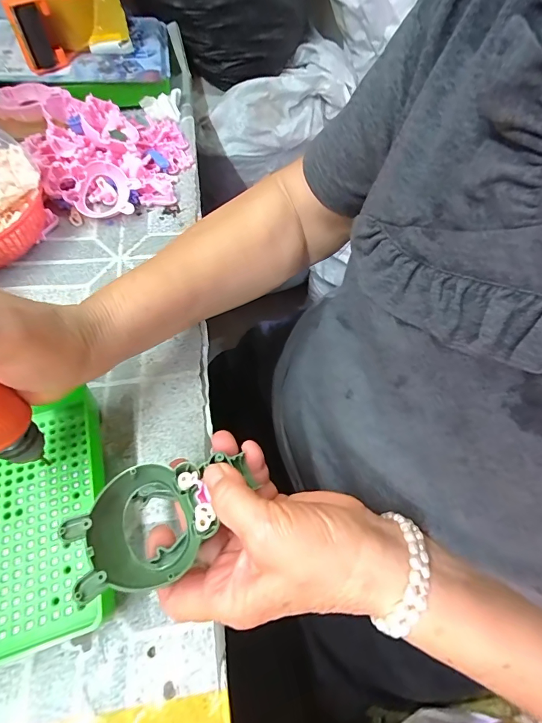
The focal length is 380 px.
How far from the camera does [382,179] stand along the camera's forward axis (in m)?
0.229

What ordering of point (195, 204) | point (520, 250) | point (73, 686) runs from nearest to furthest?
point (520, 250) → point (73, 686) → point (195, 204)

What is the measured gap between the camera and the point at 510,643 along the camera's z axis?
7.95 inches

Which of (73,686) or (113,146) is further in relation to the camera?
(113,146)

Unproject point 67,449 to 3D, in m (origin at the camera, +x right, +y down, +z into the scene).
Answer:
(-0.145, 0.061, 0.281)

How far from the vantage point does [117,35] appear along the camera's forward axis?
1.467 ft

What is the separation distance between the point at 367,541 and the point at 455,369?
10.2cm

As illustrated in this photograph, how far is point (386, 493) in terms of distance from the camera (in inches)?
10.77

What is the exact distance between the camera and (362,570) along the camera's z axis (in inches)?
7.80

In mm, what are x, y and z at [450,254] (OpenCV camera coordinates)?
(96, -58, 199)

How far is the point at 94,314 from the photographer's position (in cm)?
21.7

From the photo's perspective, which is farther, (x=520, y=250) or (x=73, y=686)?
(x=73, y=686)

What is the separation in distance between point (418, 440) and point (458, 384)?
4.8 centimetres

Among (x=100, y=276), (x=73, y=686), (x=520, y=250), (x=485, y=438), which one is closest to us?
(x=520, y=250)

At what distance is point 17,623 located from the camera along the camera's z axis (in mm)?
237

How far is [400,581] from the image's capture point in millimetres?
201

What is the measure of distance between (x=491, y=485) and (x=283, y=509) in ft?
0.341

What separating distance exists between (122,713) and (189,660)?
0.134 feet

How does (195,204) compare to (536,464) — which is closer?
(536,464)

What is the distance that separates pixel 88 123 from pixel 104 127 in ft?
0.092

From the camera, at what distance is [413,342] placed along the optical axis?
22.4 cm

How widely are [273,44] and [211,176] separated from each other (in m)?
0.233

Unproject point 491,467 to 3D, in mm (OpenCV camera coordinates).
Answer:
(109, 51, 195)
